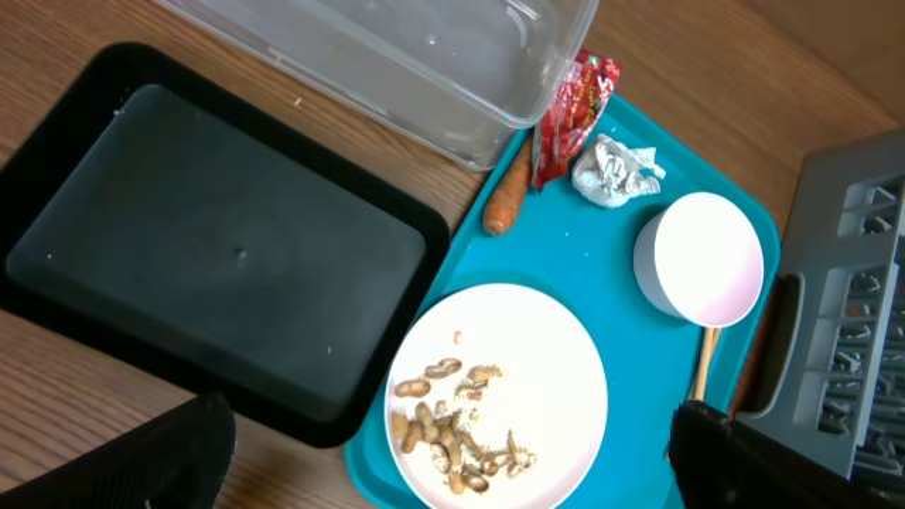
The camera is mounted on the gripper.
1. Relative to the gripper, is the teal tray seen at [560, 255] on the left side? True or false?
false
2. Will the fingertips stop short of the teal tray seen at [560, 255] if the gripper is pushed forward 20 centimeters? True or false?
true
3. Given the fingertips' 54 centimeters straight-line range, does the red wrapper lie in range? True or false?
true
4. The teal tray seen at [560, 255] doesn't move. Which direction in the frame, up or down, does the red wrapper have to travel to reach it?
down
